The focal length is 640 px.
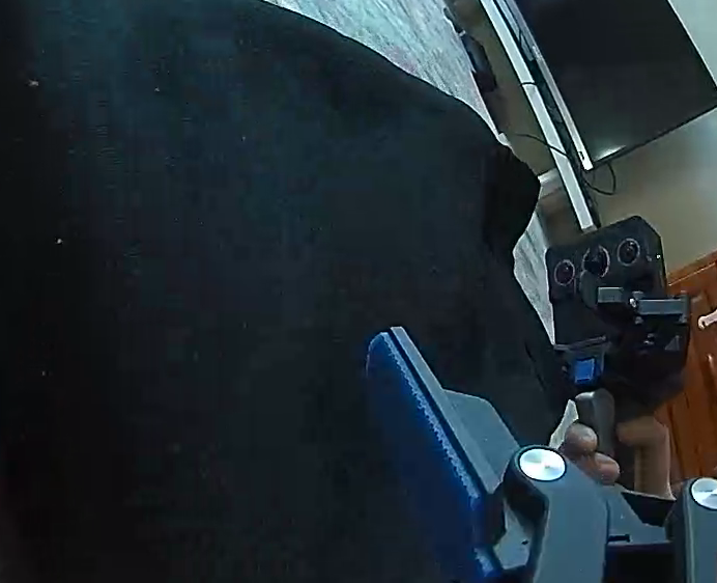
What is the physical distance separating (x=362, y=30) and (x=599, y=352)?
0.294 m

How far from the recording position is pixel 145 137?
0.113 meters

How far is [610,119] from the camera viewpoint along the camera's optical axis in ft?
6.074

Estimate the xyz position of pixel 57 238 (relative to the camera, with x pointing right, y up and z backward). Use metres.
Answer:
(-0.049, 0.008, -0.095)

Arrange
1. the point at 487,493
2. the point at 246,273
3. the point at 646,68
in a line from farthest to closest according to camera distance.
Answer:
the point at 646,68
the point at 246,273
the point at 487,493

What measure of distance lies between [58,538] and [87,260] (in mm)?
50

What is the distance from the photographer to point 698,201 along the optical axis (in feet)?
6.271

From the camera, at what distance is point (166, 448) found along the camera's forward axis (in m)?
0.101

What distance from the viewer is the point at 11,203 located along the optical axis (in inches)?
3.69

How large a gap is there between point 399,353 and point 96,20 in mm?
90

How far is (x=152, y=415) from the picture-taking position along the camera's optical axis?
3.92 inches

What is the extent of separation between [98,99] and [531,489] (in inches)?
3.86

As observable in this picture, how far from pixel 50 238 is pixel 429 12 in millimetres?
873

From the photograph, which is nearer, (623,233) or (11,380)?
(11,380)

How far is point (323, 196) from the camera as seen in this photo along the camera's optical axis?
0.527 ft

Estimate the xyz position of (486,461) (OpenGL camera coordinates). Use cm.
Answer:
(2.0, -2.6, -9.3)

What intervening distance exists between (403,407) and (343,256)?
0.058 metres

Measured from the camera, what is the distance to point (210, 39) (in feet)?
0.467

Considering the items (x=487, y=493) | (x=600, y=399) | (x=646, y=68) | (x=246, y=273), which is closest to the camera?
(x=487, y=493)

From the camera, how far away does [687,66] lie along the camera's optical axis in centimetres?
171.1

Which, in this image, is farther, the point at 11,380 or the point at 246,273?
the point at 246,273

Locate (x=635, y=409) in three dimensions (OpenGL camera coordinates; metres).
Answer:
(0.196, -0.086, -0.406)

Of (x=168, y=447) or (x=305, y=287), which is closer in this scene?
(x=168, y=447)
